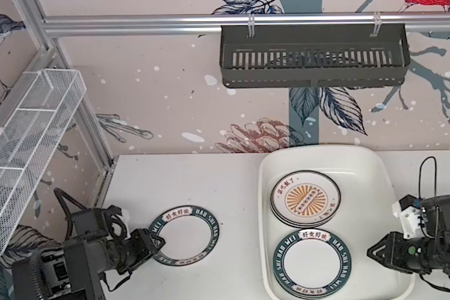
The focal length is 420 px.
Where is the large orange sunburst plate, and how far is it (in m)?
(302, 198), 1.108 m
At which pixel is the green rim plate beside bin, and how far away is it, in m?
(313, 263), 0.988 m
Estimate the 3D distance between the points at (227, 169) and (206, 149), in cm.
9.5
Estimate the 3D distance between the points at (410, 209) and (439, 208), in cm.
12.1
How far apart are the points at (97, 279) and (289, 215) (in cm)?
57.3
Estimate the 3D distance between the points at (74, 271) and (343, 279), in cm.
57.4
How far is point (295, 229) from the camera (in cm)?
104.7
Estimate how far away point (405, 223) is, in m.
0.815
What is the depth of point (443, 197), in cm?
72.8
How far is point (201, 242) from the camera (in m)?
1.038
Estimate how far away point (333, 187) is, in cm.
112.0
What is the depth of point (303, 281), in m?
0.954
